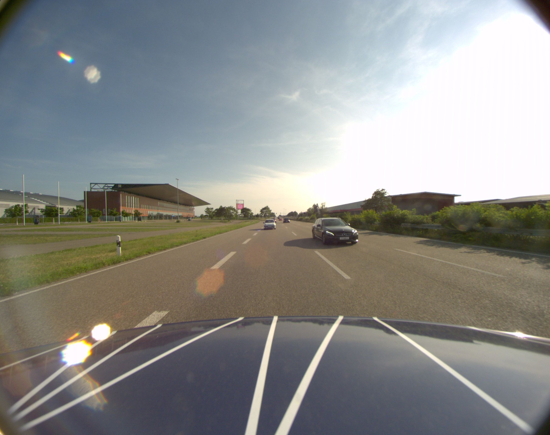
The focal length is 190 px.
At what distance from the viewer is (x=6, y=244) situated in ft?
59.4

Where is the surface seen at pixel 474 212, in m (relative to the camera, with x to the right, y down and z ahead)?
(10.37, -0.40, 10.11)

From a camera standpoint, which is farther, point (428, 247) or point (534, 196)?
point (534, 196)

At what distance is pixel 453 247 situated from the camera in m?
9.12

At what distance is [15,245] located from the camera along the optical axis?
58.9 ft

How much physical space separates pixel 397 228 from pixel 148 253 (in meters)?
17.9

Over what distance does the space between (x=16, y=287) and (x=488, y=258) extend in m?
14.2

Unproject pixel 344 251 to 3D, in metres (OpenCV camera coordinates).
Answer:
(3.14, 1.47, 8.85)

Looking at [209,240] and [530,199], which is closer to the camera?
[209,240]

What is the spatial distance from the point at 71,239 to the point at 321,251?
2943cm

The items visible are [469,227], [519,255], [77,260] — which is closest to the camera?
[519,255]

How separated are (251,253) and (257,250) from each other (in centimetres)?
62

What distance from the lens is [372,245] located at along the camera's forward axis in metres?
10.6

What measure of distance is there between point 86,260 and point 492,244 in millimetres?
18475

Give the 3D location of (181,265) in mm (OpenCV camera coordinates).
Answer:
(-3595, 1742, 7356)

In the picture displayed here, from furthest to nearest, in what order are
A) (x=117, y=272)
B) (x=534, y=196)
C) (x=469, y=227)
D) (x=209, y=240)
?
(x=534, y=196), (x=209, y=240), (x=469, y=227), (x=117, y=272)

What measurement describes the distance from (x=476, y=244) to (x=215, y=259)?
39.0 ft

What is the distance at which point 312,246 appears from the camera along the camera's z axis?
10.7 meters

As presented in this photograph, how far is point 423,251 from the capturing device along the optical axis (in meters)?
8.23

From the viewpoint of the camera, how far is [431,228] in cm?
1301

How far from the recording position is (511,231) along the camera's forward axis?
829 cm

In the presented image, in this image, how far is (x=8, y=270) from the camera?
7558 mm
